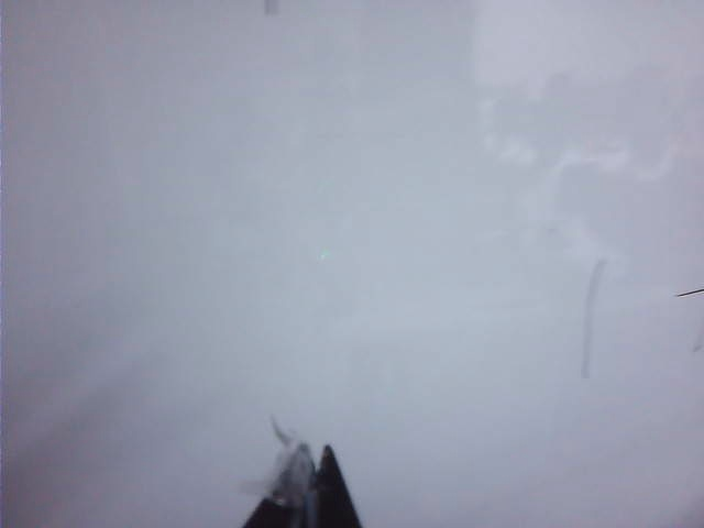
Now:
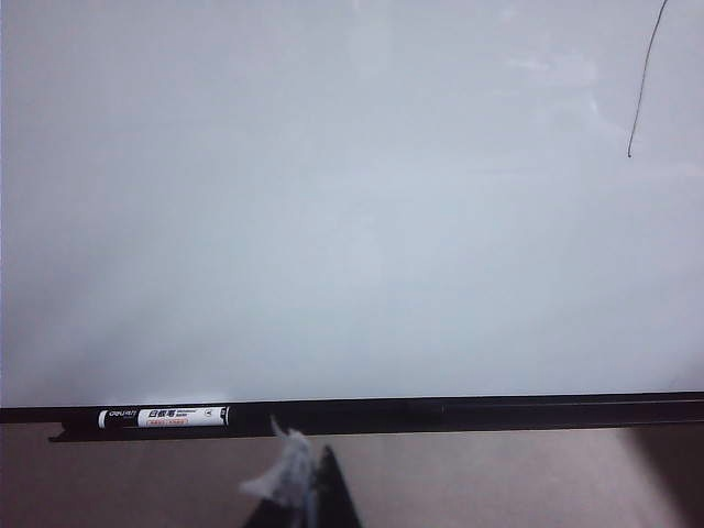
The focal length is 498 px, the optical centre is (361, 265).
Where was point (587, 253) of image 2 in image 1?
[570, 451]
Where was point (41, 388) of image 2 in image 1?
out of view
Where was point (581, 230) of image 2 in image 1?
[561, 433]
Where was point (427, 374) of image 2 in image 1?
out of view
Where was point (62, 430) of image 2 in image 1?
out of view
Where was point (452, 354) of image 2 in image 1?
out of view
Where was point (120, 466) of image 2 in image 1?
out of view
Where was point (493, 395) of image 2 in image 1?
out of view
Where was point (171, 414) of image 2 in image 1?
out of view
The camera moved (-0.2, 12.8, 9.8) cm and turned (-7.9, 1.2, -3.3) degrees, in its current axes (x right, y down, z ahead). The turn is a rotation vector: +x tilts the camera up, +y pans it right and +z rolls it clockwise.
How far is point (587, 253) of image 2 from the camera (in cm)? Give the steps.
Same point in image 1: (570, 451)
Lens distortion: small
Corrected for the turn = (570, 451) rotated by (7.9, -1.2, 3.3) degrees = (541, 386)
Disparity in y = 386 - 253 = 133 px
Pixels from centre = 386 - 265 = 121 px
Depth = (focal length * move down - pixels from centre * move ahead) / disparity = (498 * 12.8 - 121 * 9.8) / 133 = (6374.4 - 1185.8) / 133 = 5188.6 / 133 = 39.0 cm
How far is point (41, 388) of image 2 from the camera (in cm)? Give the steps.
Same point in image 1: out of view, so can't triangulate
Depth: about 45.8 cm
